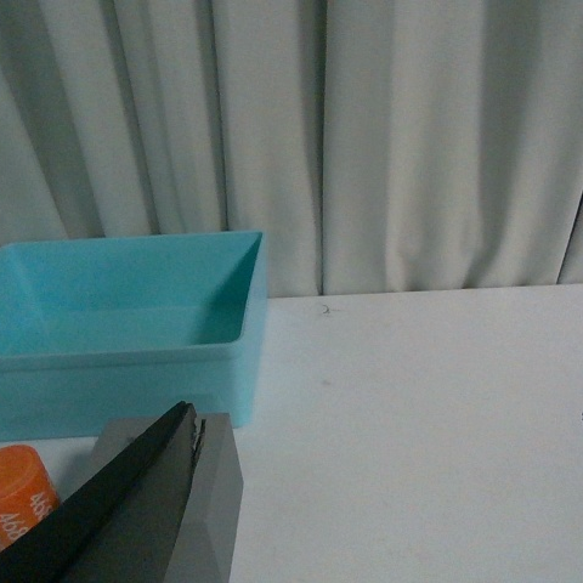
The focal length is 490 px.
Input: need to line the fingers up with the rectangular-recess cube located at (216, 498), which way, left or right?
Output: left
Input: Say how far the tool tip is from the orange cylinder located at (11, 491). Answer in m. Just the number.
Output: 0.310
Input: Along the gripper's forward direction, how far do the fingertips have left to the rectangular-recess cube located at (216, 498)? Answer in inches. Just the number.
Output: 4.8
